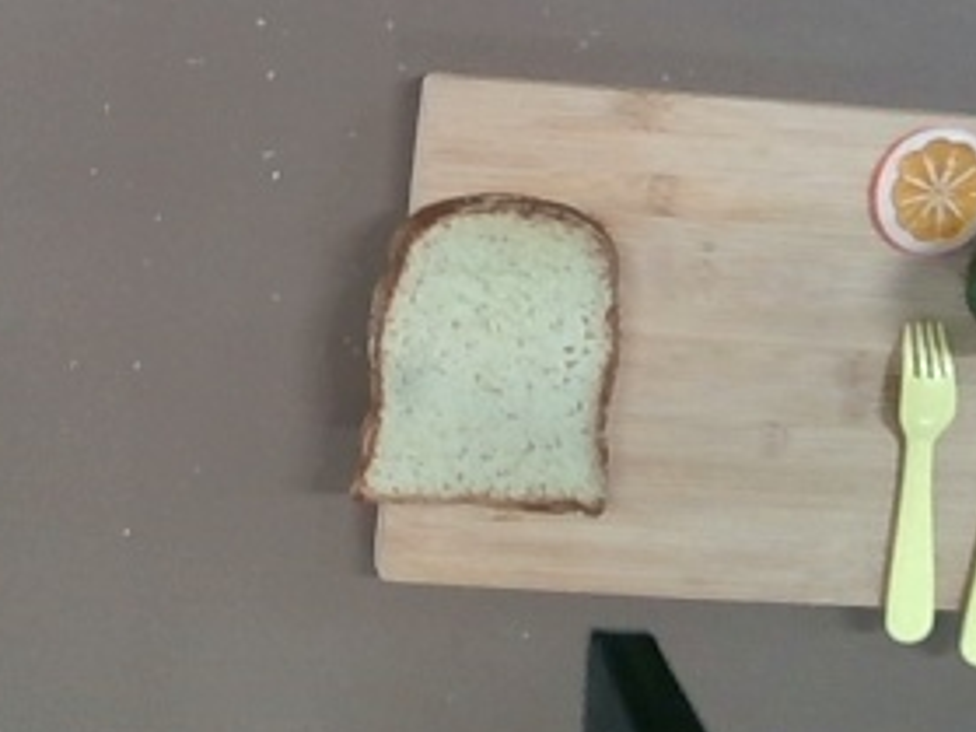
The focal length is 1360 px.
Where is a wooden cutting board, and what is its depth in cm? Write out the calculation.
Location: (767, 302)
Endpoints: (741, 595), (779, 103)
Apparent size = √((779 − 741)² + (595 − 103)²) = 493 px
Actual size ≈ 23.7 cm
Depth = focal length × actual size / apparent size = 1360 × 23.7 / 493 = 65.4 cm
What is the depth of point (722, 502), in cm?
63.5
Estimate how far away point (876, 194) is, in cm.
60.5
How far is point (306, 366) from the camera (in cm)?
62.9
